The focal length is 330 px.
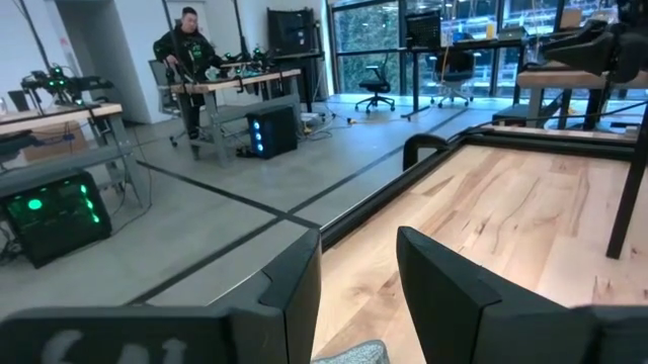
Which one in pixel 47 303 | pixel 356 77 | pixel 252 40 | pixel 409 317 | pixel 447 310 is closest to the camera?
pixel 447 310

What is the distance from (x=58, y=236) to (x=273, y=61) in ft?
8.860

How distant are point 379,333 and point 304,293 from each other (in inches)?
9.92

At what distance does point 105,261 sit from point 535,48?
4350mm

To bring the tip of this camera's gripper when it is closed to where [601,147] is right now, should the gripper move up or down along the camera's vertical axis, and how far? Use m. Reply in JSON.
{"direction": "up", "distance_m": 0.093}

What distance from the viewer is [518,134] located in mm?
738

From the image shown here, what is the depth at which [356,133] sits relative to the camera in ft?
13.425

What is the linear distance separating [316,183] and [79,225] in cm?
168.9

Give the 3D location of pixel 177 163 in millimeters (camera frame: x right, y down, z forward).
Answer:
(-1678, -250, 3665)

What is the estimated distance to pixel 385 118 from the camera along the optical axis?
466.9 cm

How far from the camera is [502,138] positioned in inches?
28.74

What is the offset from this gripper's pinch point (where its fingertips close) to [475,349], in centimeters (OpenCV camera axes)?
(1.7, 1.1, -5.0)

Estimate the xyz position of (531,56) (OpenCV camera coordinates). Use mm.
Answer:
(2235, -1423, 3567)

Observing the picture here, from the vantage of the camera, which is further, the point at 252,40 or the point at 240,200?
the point at 252,40

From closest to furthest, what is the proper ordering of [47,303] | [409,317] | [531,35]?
[409,317], [47,303], [531,35]

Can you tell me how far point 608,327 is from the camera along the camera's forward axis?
0.035 metres

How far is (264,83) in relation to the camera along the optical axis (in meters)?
3.689

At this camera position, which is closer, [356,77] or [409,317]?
[409,317]

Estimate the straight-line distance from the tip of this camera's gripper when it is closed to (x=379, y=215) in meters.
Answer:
0.393

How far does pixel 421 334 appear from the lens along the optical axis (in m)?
0.085

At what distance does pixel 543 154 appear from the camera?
66.2 centimetres

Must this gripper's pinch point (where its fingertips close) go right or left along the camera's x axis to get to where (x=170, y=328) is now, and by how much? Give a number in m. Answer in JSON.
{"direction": "left", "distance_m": 0.027}

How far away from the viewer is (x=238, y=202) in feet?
8.480

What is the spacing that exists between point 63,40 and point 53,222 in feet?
14.824

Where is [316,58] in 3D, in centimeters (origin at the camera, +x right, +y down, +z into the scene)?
(-15.6, -179.9, 461.8)

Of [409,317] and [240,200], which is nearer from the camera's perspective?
[409,317]

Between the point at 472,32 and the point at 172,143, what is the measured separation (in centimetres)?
404.6
